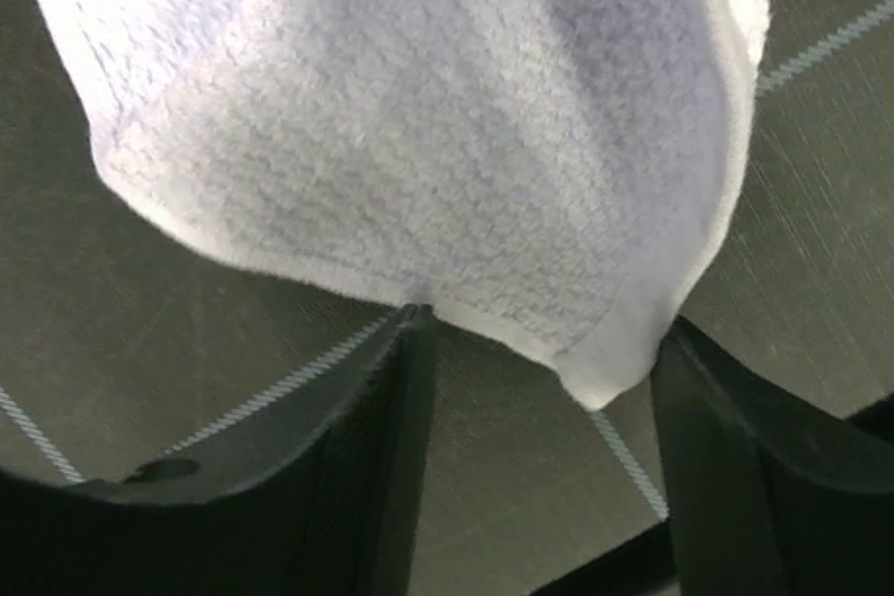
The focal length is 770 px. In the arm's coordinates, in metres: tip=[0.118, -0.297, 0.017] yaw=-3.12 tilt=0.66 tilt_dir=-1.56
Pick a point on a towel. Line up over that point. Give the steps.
Towel: at (408, 34)
Where the gripper would land: (541, 327)
Offset right in the image ≈ -0.024 m
Offset up in the image ≈ 0.057 m
Image right, in the arm's axes = (cos(yaw), sin(yaw)) = (cos(-3.12), sin(-3.12)) = (-1.000, -0.022)
Image up, in the arm's axes = (-sin(yaw), cos(yaw)) = (0.022, -1.000)
Move = offset right × image right + offset up × image up = -0.024 × (-1.000, -0.022) + 0.057 × (0.022, -1.000) = (0.025, -0.056) m
Goal = tip + move = (0.118, -0.297) + (0.025, -0.056) = (0.143, -0.353) m
Distance to move = √(0.025² + (-0.056)²) = 0.061 m
Lined up already (within 0.02 m)? 0.061 ≥ 0.02, so no
